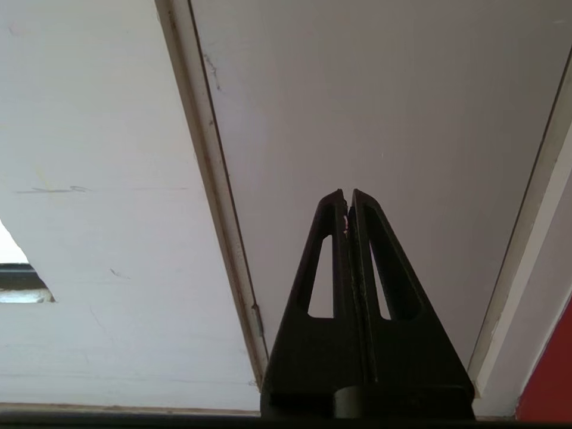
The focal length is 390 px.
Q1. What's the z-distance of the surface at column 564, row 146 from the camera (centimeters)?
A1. Approx. 56.6 cm

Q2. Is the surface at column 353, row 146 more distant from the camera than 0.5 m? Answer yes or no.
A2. Yes

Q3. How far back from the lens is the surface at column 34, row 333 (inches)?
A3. Approx. 38.5 in

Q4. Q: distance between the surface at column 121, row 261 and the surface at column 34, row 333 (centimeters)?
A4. Approx. 39.6 cm

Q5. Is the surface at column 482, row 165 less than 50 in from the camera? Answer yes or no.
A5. Yes

